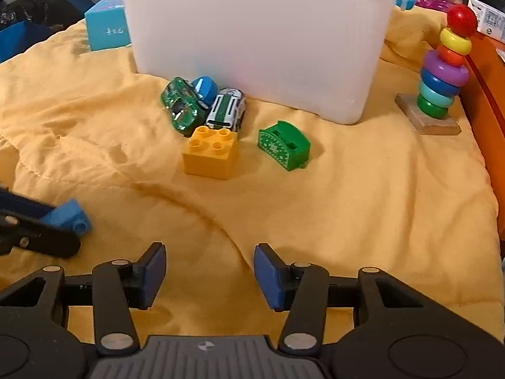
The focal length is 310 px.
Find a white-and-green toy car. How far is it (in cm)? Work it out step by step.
Location: (226, 109)
Edges: (212, 105), (243, 114)
Apparent size = √((243 - 212)² + (114 - 105)²) = 32 px
Real size ≈ 2.6 cm
Depth = focal length · real size / apparent size = 310 · 2.6 / 32 = 25.2 cm
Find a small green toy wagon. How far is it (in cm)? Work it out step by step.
Location: (283, 146)
Edges: (267, 128), (307, 162)
Apparent size = √((307 - 267)² + (162 - 128)²) = 52 px
Real size ≈ 3.9 cm
Depth = focal length · real size / apparent size = 310 · 3.9 / 52 = 23.2 cm
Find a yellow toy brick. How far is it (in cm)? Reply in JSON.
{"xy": [210, 151], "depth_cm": 21.4}
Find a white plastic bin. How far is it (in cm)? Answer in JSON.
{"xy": [256, 33], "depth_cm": 23.8}
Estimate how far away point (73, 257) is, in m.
0.175
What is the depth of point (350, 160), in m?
0.226
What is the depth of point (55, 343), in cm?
5.1
